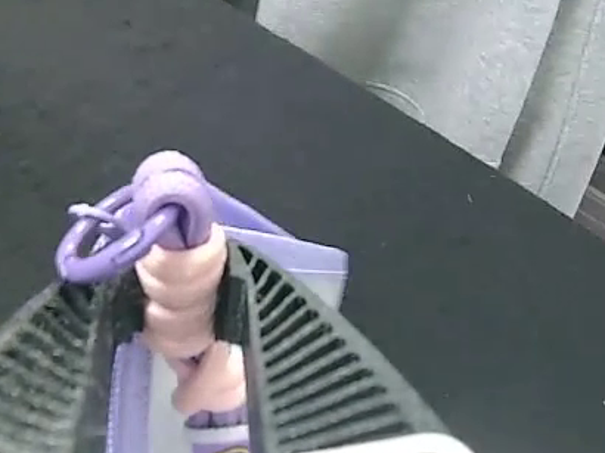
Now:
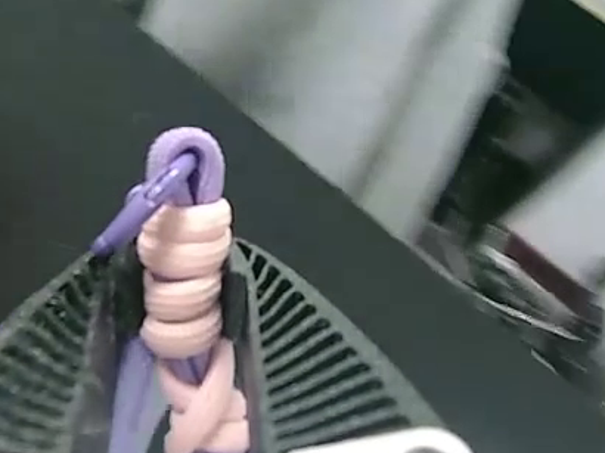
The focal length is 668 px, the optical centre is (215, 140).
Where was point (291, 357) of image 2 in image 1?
on the gripper
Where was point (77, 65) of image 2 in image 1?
[185, 84]
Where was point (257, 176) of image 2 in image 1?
[386, 174]
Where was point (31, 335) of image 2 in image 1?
on the gripper
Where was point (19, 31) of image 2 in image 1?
[125, 58]
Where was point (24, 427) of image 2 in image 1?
on the gripper
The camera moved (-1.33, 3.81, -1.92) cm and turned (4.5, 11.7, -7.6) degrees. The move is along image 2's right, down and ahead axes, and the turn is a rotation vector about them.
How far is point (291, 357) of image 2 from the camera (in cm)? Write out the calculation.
Match in image 1: it moves with the camera, so can't triangulate
Estimated depth ~ 9.7 cm
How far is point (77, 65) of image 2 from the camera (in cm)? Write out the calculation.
Match in image 1: (185, 84)
Lens distortion: small
Corrected for the turn = (185, 84) rotated by (-4.5, -11.7, 7.6) degrees = (50, 123)
Parallax in y = 123 - 65 = 58 px
Pixels from centre = 123 - 140 = -17 px
Depth = (focal length * move down - pixels from centre * move ahead) / parallax = (668 * 3.81 - (-17) * (-1.92)) / 58 = (2545.08 - 32.64) / 58 = 2512.44 / 58 = 43.3 cm
